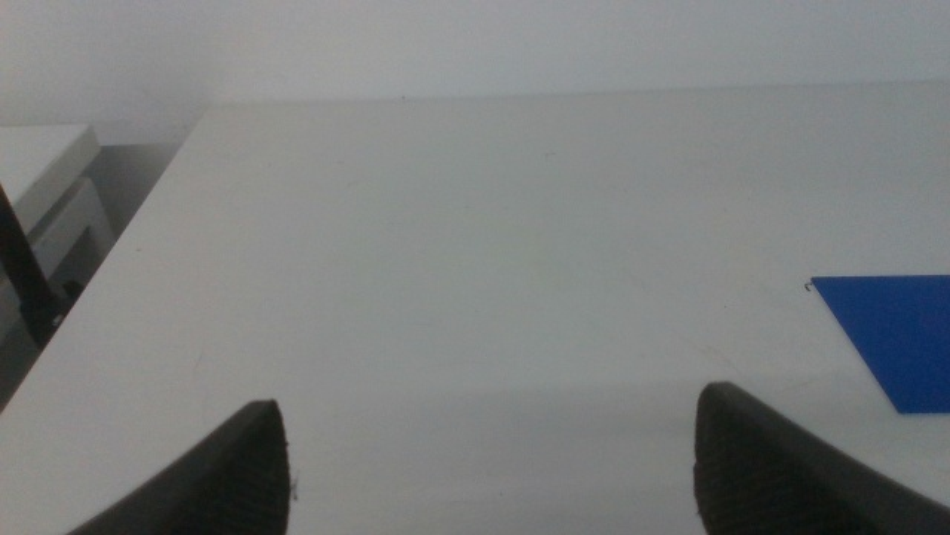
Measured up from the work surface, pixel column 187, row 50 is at 0.053 metres.
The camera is 0.222 metres above the work surface.
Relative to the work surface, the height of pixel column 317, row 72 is 0.031 metres.
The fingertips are 0.129 metres off the work surface.
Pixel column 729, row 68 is 0.021 metres above the work surface.
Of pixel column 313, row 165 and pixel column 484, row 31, pixel column 484, row 31 is higher.
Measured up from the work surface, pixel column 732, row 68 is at 0.021 metres.
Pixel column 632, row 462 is 0.000 metres above the work surface.
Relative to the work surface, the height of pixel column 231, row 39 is 0.062 metres.
